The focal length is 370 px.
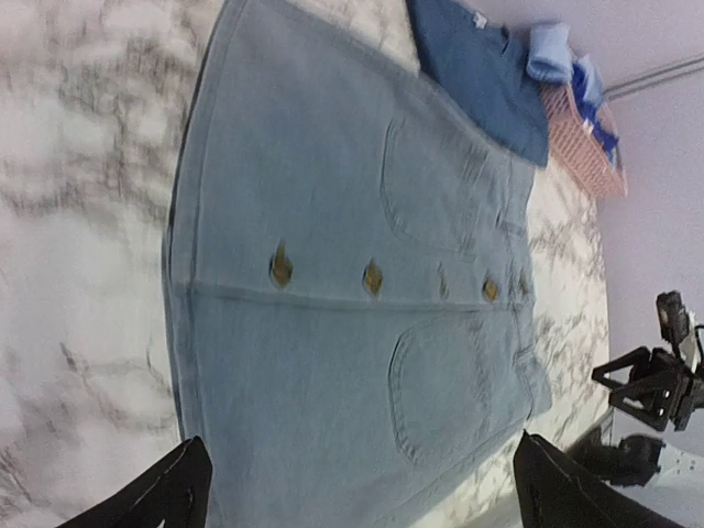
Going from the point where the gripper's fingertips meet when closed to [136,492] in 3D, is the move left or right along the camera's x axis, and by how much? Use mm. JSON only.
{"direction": "left", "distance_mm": 50}

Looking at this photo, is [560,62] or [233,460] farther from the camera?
[560,62]

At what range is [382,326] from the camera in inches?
11.13

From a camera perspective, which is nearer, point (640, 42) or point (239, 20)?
point (239, 20)

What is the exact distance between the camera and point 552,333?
1.570 feet

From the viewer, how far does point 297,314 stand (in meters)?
0.24

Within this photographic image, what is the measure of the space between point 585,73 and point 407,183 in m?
0.56

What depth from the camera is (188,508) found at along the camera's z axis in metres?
0.08

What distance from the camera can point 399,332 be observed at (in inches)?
11.52

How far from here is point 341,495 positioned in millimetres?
251

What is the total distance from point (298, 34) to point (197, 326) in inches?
10.07

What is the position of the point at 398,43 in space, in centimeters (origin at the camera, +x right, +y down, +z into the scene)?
(4.4, -25.3, 35.8)

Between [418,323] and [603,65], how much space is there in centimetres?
74.0

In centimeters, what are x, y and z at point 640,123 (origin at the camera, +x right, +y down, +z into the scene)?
(65.2, -34.1, 64.1)

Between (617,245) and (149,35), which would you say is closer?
(149,35)

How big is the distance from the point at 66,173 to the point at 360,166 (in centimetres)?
21.9

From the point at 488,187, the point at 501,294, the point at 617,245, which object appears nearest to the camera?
the point at 501,294

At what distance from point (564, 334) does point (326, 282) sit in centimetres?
43.0

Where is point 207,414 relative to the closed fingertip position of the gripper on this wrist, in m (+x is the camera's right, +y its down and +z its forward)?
(-0.093, 0.033, 0.108)

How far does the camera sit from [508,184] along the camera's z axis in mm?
446

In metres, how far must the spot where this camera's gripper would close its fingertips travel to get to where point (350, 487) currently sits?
0.20

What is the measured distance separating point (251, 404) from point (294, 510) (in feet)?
0.30

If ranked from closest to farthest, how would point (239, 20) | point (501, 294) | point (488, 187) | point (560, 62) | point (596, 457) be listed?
point (239, 20), point (501, 294), point (488, 187), point (560, 62), point (596, 457)

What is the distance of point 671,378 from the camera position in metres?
0.28

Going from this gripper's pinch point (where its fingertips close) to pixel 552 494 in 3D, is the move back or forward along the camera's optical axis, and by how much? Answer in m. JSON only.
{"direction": "back", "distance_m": 0.023}

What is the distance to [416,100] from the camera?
35.5 centimetres

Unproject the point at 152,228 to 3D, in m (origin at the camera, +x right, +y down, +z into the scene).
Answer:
(-0.124, -0.026, 0.199)
